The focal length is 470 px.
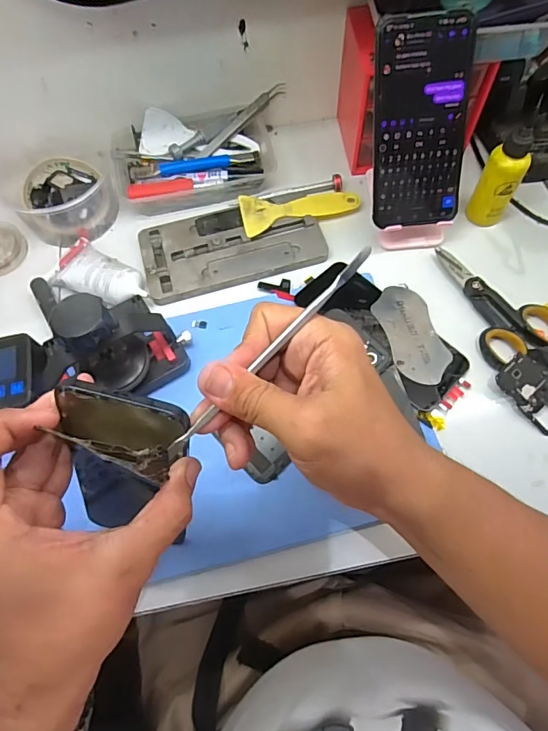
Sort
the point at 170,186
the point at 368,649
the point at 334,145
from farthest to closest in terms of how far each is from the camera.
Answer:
1. the point at 334,145
2. the point at 170,186
3. the point at 368,649

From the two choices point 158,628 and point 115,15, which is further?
point 158,628

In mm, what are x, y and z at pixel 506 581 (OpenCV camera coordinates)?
(128, 118, 258)

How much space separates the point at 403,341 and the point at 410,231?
0.421 feet

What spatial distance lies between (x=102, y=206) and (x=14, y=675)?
0.423 metres

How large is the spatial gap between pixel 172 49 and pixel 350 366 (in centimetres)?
40.9

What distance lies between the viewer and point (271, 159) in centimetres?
49.9

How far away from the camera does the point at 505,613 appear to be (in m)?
0.270

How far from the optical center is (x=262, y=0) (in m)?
0.435

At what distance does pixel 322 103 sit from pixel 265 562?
19.40 inches

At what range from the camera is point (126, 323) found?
357mm

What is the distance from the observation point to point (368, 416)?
0.228 m

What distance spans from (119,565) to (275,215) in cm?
36.0

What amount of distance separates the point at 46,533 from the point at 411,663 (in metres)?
0.308

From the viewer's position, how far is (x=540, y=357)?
1.313 feet

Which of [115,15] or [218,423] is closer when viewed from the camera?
[218,423]

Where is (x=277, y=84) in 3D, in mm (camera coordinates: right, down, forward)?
(4, -306, 502)

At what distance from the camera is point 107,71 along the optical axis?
18.47 inches

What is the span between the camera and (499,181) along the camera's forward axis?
0.425 metres

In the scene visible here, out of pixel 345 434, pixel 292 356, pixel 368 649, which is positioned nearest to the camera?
pixel 345 434

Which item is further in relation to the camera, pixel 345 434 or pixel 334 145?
pixel 334 145

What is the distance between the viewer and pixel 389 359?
1.327 feet

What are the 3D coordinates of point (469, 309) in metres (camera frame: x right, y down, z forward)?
(0.183, -0.053, 0.435)
